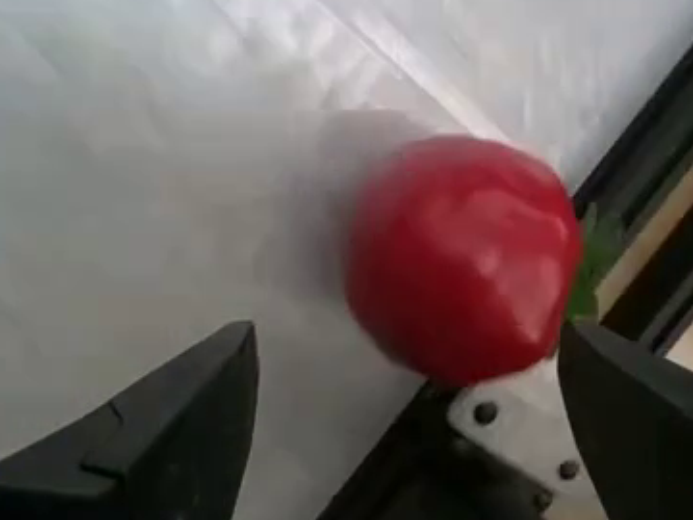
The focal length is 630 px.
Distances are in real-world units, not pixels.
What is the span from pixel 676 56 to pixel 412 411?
0.168m

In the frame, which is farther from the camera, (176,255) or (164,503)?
(176,255)

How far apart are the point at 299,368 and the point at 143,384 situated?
13.7 cm

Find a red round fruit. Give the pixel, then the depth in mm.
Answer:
(462, 257), 153 mm

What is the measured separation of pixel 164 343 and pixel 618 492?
14.3 cm

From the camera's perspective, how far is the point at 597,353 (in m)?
0.091

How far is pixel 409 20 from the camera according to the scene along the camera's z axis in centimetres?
19.0

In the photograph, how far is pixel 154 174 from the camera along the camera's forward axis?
0.578ft

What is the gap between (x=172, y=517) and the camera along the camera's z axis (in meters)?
0.070

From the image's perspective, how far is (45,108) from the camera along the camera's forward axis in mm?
160

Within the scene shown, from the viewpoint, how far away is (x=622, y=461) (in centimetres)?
8.6

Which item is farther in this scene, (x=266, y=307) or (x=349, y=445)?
(x=349, y=445)

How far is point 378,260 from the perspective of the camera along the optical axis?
16.2 centimetres

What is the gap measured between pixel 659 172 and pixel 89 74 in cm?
19.9

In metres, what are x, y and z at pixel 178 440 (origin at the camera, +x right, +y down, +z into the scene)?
(-0.019, 0.020, 0.071)

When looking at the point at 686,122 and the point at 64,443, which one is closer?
the point at 64,443

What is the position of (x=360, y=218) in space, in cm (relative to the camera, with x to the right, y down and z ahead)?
(0.4, -1.1, 16.9)

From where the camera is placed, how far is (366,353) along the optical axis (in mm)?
224
